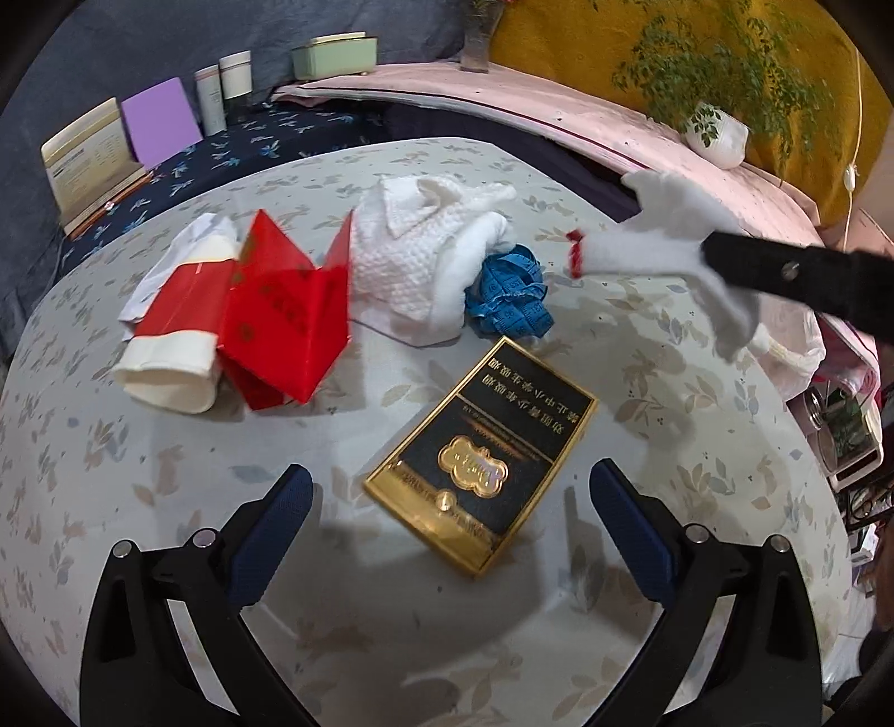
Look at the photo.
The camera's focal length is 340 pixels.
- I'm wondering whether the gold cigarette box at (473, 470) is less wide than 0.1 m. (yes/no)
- Yes.
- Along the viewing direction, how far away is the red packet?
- 0.135 m.
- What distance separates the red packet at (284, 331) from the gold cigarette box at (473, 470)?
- 0.096 m.
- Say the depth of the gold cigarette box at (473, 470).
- 0.123 m.
